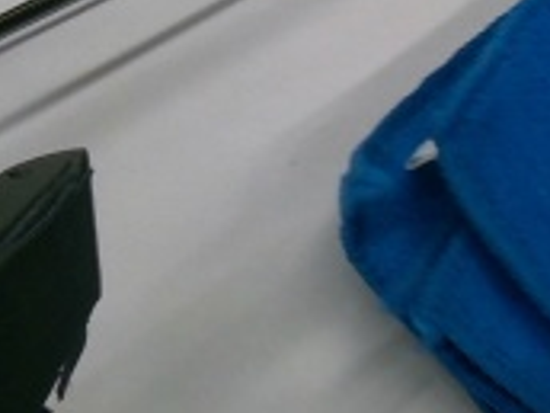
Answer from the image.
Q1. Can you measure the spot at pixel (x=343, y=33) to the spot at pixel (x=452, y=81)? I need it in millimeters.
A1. Best guess: 36 millimeters.

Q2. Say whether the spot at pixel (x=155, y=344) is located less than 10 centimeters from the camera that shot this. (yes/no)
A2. No.

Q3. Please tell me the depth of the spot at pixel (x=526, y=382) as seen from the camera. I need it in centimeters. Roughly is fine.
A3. Roughly 14 centimeters.

